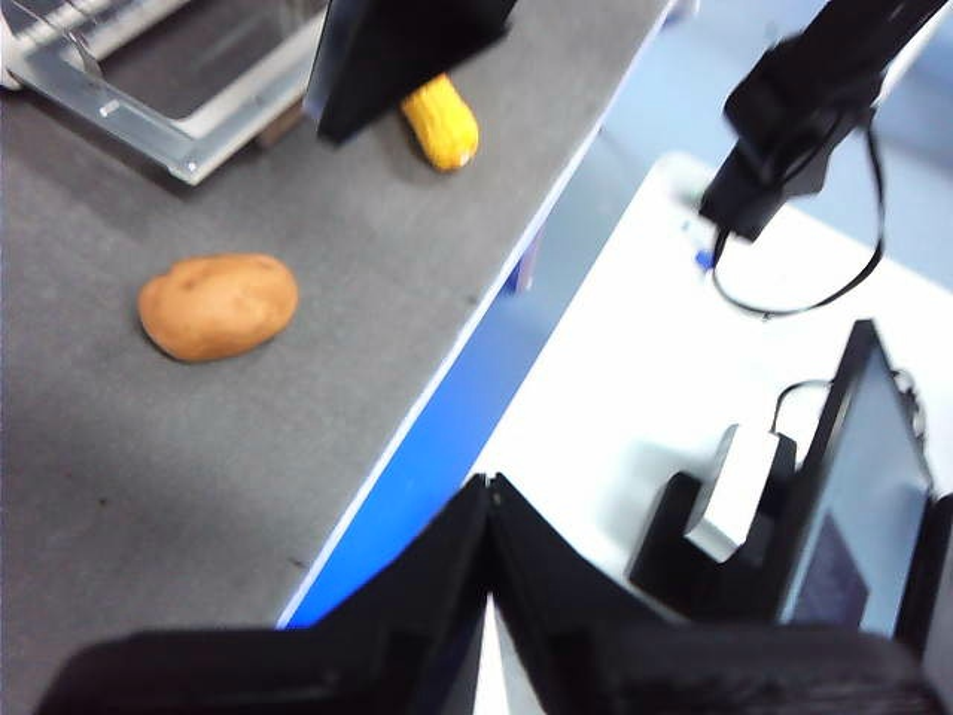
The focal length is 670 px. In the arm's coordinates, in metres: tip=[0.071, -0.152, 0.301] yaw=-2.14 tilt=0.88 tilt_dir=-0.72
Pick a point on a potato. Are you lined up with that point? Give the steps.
Potato: at (218, 306)
Going straight down, the gripper lands at: (396, 670)
Offset right in the image ≈ -0.125 m
Offset up in the image ≈ 0.200 m
Image right, in the arm's axes = (cos(yaw), sin(yaw)) = (cos(-2.14), sin(-2.14)) = (-0.539, -0.842)
Image up, in the arm's axes = (-sin(yaw), cos(yaw)) = (0.842, -0.539)
Move = offset right * image right + offset up * image up = -0.125 * (-0.539, -0.842) + 0.200 * (0.842, -0.539) = (0.236, -0.003) m
Goal = tip + move = (0.071, -0.152) + (0.236, -0.003) = (0.307, -0.155) m
Length of the move = sqrt(0.236^2 + (-0.003)^2) = 0.236 m
Lined up (within 0.02 m)? 0.236 >= 0.02, so no
